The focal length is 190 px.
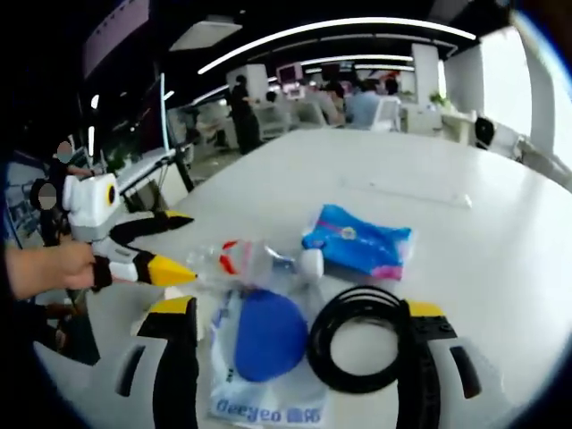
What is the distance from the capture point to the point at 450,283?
17.0 centimetres

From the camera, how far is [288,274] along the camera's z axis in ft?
0.744

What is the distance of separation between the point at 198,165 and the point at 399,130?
3856 mm

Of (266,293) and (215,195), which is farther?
(215,195)

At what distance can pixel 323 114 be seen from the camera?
1.895 meters

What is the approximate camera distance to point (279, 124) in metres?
2.506

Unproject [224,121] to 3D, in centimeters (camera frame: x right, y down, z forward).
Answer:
(-154.7, -210.4, 356.0)

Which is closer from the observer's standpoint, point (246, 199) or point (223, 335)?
point (223, 335)

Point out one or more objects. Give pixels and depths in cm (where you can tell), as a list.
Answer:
- cable coil (358, 338)
- bottle (255, 259): 19.1 cm
- packet (361, 243): 22.4 cm

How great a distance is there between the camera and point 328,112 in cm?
187.0

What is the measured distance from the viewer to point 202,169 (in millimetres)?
3286

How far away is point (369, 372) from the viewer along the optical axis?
12.3 cm

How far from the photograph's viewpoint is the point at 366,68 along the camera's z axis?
3.807 metres

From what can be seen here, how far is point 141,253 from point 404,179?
0.500 meters

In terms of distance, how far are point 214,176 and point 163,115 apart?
283 millimetres

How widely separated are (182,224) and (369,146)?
0.618m

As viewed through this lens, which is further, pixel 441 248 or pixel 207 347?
pixel 441 248

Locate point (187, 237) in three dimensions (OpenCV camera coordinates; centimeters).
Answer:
(-22.2, 4.0, 34.2)
